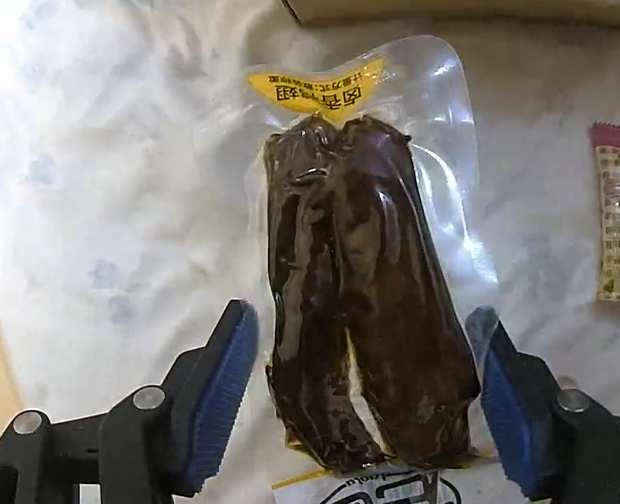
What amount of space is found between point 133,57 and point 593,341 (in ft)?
0.980

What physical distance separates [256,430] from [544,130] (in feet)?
0.702

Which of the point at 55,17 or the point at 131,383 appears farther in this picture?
the point at 55,17

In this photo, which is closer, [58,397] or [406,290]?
[406,290]

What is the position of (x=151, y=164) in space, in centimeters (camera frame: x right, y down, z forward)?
(-8.3, -4.3, 21.4)

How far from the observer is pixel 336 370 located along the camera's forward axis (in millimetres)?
102

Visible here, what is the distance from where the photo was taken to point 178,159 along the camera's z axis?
0.212 metres

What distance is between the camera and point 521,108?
0.668ft

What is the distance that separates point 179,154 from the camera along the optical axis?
212mm

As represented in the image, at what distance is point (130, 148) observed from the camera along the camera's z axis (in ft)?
0.711

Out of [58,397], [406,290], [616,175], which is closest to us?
[406,290]

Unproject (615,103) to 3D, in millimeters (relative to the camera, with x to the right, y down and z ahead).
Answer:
(176, -83, 198)

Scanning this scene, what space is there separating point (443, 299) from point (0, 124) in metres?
0.298

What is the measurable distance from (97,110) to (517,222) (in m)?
0.237

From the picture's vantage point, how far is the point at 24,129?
0.775 feet

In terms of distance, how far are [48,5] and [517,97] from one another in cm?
31.8

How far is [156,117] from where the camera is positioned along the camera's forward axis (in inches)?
8.48

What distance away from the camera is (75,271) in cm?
21.9

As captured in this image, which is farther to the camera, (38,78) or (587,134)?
(38,78)

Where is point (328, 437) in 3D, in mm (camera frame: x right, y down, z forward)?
(4, 47, 105)

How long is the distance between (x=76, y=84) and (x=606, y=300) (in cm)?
32.7

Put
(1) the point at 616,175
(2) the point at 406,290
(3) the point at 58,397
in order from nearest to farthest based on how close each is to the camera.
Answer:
(2) the point at 406,290
(1) the point at 616,175
(3) the point at 58,397

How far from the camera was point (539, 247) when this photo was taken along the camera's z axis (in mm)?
200
